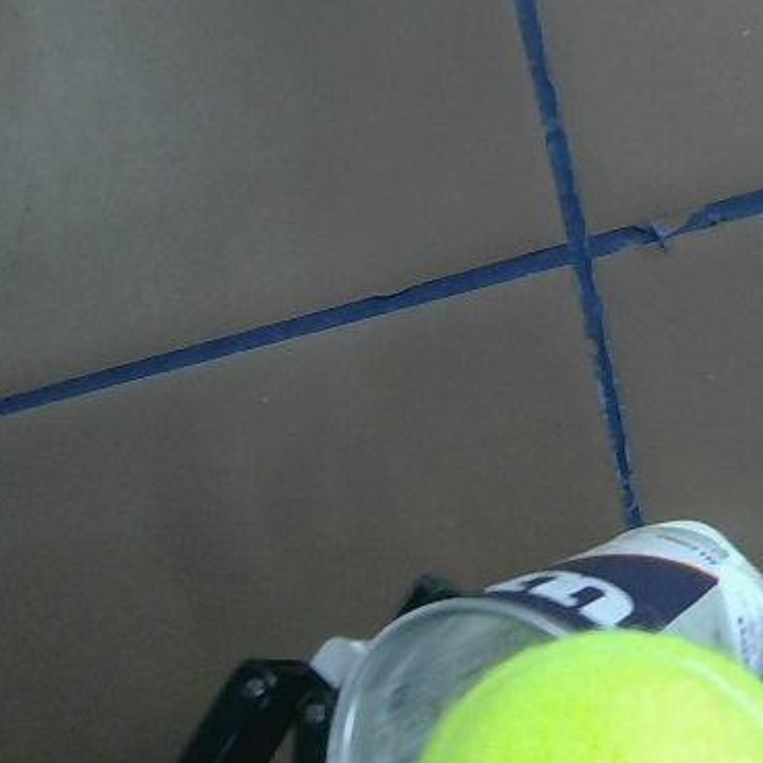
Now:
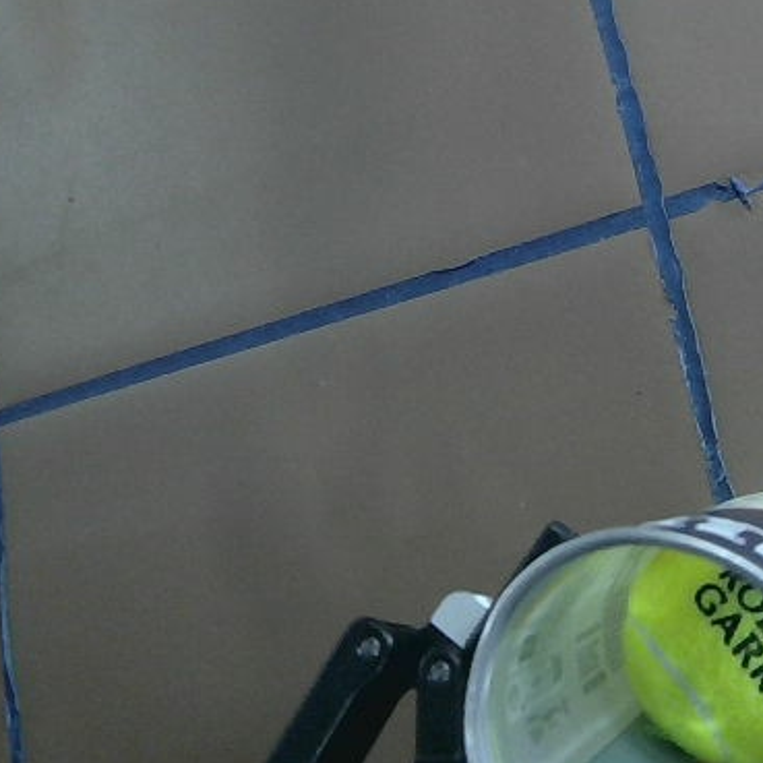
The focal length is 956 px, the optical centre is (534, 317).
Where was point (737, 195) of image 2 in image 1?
[654, 238]
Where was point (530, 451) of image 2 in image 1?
[457, 474]
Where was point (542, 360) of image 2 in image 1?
[471, 388]
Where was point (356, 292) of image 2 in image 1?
[298, 314]
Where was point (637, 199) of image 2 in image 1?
[563, 237]
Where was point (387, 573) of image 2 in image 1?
[323, 583]
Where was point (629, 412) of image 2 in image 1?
[550, 441]
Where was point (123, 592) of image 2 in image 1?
[77, 591]
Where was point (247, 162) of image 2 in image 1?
[196, 181]
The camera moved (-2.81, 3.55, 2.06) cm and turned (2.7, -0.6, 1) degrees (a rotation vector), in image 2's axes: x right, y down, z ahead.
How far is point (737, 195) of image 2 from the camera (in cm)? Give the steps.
In image 1: (654, 238)
Lens distortion: small
Corrected for the turn = (654, 238) rotated by (-2.7, 0.6, -1) degrees = (663, 281)
Shift in y = 281 - 195 = 86 px
Pixels from centre = 281 - 317 = -36 px
Depth = (focal length * move down - pixels from centre * move ahead) / shift = (956 * 3.55 - (-36) * 2.06) / 86 = (3393.8 - (-74.16)) / 86 = 3467.96 / 86 = 40.3 cm
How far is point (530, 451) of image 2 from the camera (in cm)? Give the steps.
In image 1: (457, 474)
Lens distortion: small
Corrected for the turn = (457, 474) rotated by (-2.7, 0.6, -1) degrees = (470, 522)
Shift in y = 522 - 451 = 71 px
Pixels from centre = 522 - 317 = 205 px
Depth = (focal length * move down - pixels from centre * move ahead) / shift = (956 * 3.55 - 205 * 2.06) / 71 = (3393.8 - 422.3) / 71 = 2971.5 / 71 = 41.9 cm
